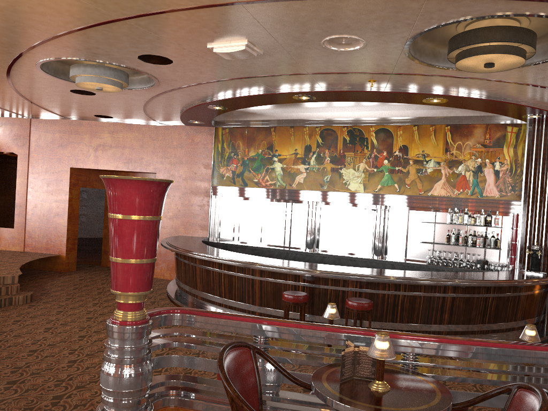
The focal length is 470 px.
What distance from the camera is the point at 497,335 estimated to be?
6997 millimetres

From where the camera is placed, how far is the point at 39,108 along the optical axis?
32.8 feet

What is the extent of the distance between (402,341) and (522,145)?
6.93m

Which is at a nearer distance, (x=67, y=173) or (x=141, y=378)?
(x=141, y=378)

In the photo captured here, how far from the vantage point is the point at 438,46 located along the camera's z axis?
5.34m

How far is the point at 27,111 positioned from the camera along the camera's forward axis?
34.3ft

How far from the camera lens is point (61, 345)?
5.87 m

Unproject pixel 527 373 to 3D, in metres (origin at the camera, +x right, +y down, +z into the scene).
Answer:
(1.32, 0.84, 2.47)

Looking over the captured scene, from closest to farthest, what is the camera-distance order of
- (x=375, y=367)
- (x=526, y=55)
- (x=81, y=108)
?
(x=375, y=367)
(x=526, y=55)
(x=81, y=108)

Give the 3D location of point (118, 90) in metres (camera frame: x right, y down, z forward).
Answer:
(-2.29, -1.79, 7.00)

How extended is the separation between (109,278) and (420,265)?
6.72m

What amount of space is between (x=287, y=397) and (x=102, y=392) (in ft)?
3.27

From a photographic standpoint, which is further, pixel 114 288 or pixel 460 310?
pixel 460 310

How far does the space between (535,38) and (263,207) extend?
6.78 meters

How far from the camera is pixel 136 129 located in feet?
36.3

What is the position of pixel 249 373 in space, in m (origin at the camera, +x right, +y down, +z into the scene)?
(-0.13, 0.83, 2.45)

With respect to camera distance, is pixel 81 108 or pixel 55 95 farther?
pixel 81 108

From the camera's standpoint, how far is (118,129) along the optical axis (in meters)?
11.0

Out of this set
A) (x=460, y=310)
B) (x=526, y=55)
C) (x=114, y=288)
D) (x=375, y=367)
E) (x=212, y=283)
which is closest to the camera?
(x=375, y=367)

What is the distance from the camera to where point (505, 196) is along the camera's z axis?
8.27m

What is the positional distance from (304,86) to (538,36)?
117 inches

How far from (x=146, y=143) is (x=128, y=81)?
4264 millimetres

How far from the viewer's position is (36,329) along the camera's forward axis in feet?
21.3
